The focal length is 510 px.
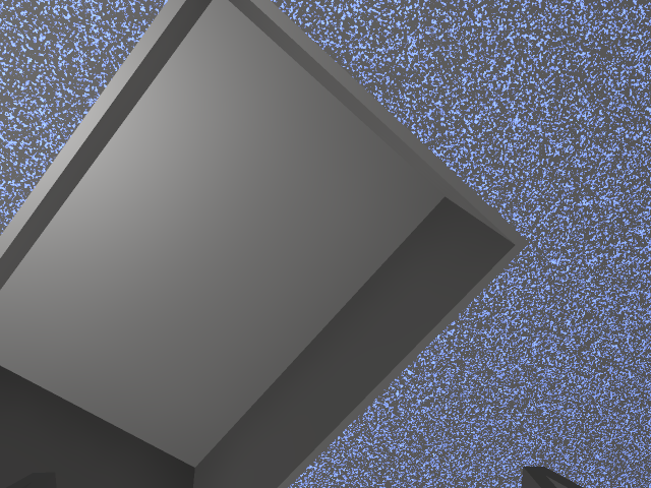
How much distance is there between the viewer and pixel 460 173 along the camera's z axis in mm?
249

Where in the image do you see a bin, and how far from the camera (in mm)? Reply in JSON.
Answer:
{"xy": [198, 277], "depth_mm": 242}

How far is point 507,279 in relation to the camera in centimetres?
27.5

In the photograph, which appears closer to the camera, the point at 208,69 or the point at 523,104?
the point at 208,69

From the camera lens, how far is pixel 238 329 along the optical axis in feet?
0.838

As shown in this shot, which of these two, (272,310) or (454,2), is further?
(272,310)

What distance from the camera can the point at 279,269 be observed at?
24.8 cm

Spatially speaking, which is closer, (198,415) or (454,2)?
(454,2)

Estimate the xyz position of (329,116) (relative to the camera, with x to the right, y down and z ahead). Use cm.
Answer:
(0.1, -5.7, 22.5)

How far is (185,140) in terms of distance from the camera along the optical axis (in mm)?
219

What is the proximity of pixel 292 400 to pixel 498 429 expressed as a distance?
0.144 metres

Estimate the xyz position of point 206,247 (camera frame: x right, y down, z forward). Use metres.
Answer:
(-0.056, 0.002, 0.237)

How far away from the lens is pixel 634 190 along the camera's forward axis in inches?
10.57

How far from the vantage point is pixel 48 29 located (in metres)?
0.197

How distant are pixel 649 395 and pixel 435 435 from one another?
0.137 m

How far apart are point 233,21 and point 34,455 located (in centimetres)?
20.5

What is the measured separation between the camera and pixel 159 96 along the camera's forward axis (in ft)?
0.690

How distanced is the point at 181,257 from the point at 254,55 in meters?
0.098
